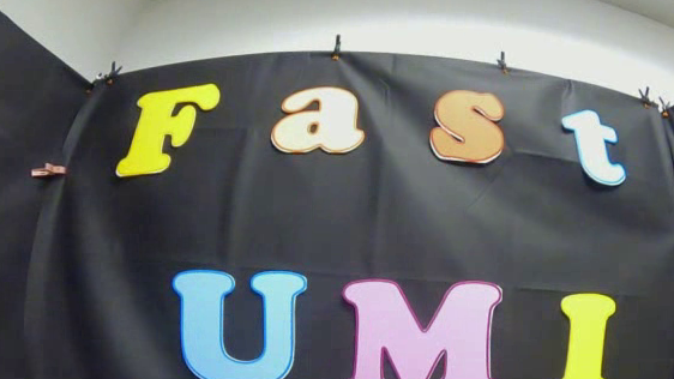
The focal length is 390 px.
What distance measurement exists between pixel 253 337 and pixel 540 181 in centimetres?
82.6

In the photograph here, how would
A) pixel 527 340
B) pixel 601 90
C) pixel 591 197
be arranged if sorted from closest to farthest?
1. pixel 527 340
2. pixel 591 197
3. pixel 601 90

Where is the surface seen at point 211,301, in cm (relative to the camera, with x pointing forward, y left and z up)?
(84.4, 29.7, -27.8)

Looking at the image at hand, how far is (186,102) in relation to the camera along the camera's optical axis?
1135 mm

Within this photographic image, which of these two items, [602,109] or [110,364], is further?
[602,109]

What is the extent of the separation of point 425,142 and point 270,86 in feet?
1.60

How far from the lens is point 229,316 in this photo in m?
0.83

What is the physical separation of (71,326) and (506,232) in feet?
3.84

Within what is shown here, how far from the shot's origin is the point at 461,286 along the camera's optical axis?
810 mm

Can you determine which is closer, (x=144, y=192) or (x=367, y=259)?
(x=367, y=259)

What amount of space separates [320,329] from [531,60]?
115.7cm

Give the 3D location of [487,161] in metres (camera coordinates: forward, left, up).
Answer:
(0.954, -0.375, 0.096)

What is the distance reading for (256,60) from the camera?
118.9cm

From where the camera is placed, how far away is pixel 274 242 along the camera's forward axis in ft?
2.94

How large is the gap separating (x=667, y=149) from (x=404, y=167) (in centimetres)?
88.9

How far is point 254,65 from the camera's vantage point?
3.863 ft

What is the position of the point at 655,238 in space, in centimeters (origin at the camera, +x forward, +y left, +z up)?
(82.7, -87.2, -9.3)

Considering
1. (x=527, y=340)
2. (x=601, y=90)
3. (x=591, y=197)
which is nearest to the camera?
(x=527, y=340)

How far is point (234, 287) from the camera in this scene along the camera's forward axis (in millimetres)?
855

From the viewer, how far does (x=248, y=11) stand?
139.5 cm

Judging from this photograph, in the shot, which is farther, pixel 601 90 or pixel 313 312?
pixel 601 90

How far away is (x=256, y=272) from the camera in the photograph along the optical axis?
867 millimetres

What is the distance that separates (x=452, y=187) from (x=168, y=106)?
0.89 meters
